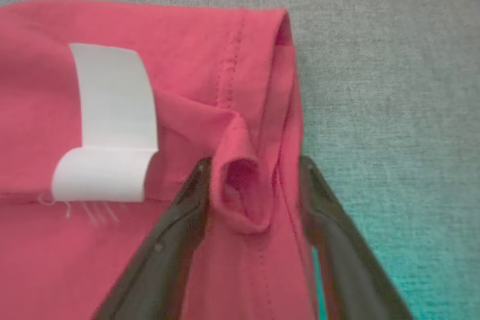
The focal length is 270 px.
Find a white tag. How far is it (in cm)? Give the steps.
Position in the image: (113, 121)
Edges: (100, 200), (120, 48)
Span in pixels = √((120 − 100)² + (200 − 48)²) = 153 px
Physical span ≈ 5.3 cm
Distance = focal length × physical span ÷ span in pixels = 270 × 5.3 ÷ 153 = 9.4 cm
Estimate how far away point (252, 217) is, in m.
0.096
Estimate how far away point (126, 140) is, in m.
0.096
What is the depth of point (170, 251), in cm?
6.9
